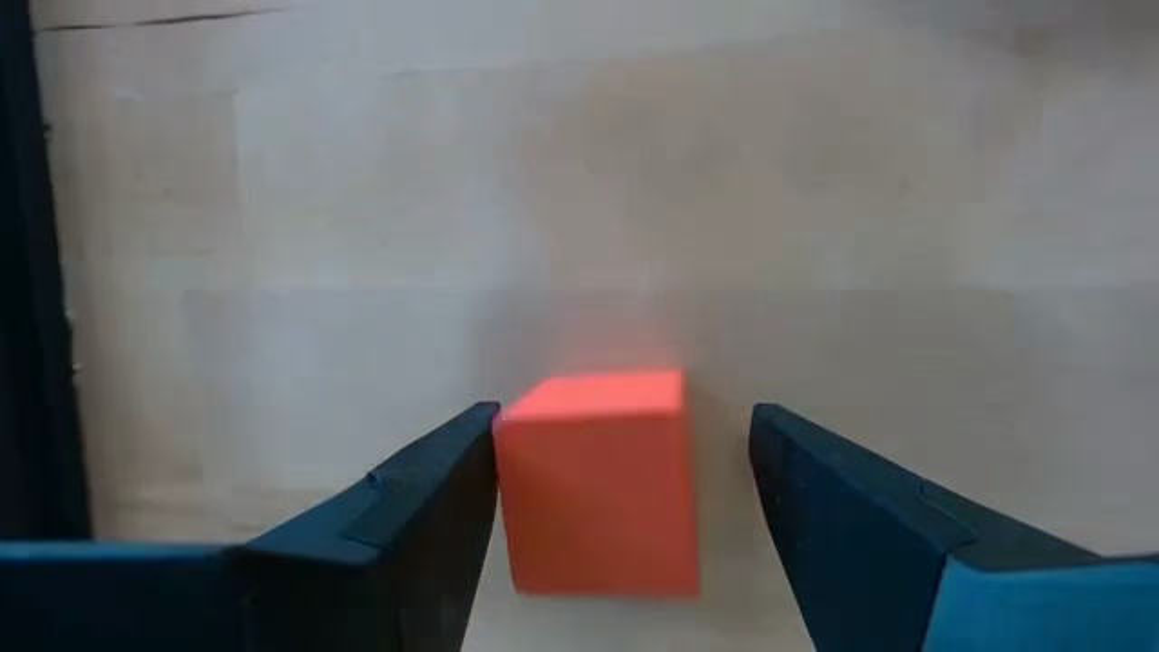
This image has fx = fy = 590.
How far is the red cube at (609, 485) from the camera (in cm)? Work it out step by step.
Physical size ≈ 3.1 cm
Opposite edges: (501, 490), (694, 482)
Size in pixels = √((694 − 501)² + (490 − 482)²) = 193 px
Depth = focal length × physical size / size in pixels = 590 × 3.1 / 193 = 9.5 cm
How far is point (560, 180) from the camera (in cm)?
11.9
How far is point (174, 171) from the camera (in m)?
0.14
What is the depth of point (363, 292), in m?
0.13
